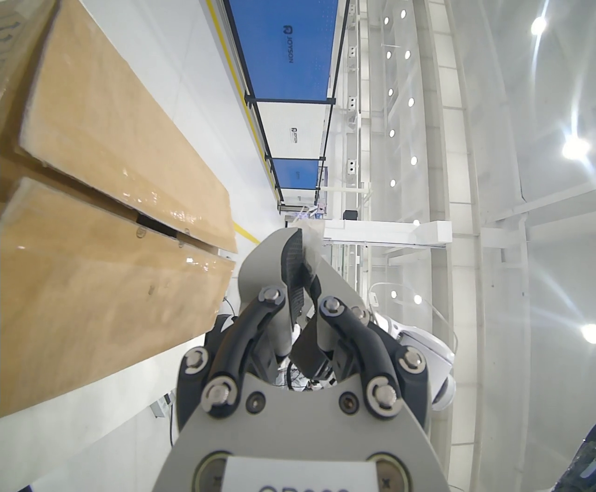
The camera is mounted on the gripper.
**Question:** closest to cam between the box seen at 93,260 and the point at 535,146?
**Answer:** box seen at 93,260

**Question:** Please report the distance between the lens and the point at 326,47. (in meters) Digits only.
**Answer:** 2.04

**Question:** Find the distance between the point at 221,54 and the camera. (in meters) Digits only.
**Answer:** 1.96

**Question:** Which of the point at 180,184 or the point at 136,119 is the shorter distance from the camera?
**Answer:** point at 136,119

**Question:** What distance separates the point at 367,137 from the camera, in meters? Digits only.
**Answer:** 7.12

